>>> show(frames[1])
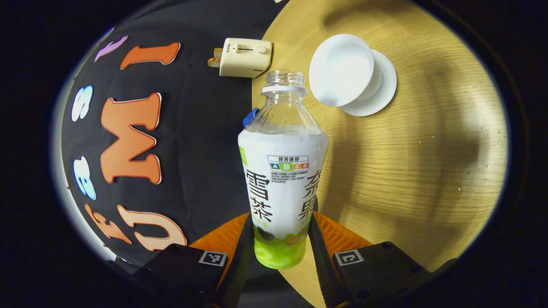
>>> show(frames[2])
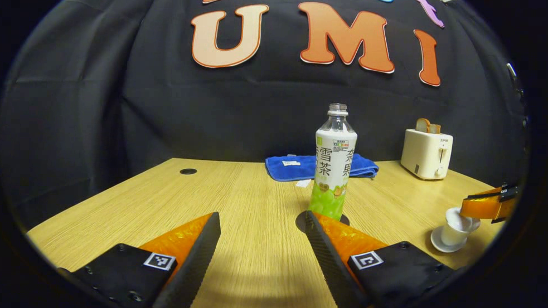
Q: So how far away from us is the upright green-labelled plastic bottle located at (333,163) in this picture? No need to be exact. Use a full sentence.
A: In camera coordinates, the upright green-labelled plastic bottle located at (333,163) has a depth of 229 mm.
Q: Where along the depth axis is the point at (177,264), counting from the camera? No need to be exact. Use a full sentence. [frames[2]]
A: The depth of the point at (177,264) is 67 mm.
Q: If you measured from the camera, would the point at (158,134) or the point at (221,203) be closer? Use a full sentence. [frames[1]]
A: Weighing the point at (158,134) against the point at (221,203) for camera distance, the nearer is the point at (158,134).
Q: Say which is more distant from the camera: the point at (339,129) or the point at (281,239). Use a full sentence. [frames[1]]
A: Between the point at (339,129) and the point at (281,239), the greater distance from the camera belongs to the point at (339,129).
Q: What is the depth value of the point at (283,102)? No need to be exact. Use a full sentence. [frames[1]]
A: The point at (283,102) lies at roughly 87 mm from the camera.
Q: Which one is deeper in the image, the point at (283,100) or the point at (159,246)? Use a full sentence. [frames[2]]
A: In terms of distance to the camera, between the point at (159,246) and the point at (283,100) the larger belongs to the point at (283,100).
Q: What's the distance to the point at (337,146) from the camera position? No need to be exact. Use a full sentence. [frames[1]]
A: The picture puts the point at (337,146) at a depth of 169 mm.
